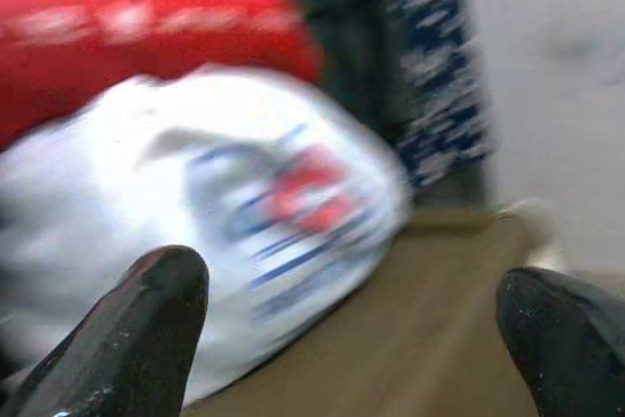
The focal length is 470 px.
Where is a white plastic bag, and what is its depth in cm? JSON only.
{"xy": [236, 165], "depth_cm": 30.1}
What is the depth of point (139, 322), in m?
0.068
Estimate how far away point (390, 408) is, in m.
0.243
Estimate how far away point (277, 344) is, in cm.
31.5
